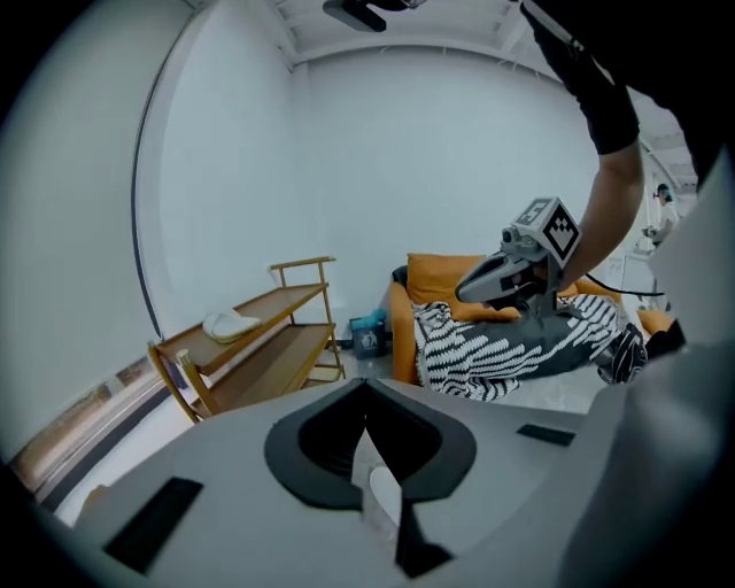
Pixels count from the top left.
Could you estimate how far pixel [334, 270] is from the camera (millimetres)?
~1334 millimetres.

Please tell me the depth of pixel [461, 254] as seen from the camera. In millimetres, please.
~1223 millimetres.

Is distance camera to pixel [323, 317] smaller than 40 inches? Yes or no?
No.

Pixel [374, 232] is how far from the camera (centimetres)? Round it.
~124 centimetres.

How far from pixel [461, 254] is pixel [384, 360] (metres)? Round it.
~1.00 metres.

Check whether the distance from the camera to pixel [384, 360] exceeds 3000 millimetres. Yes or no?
No.

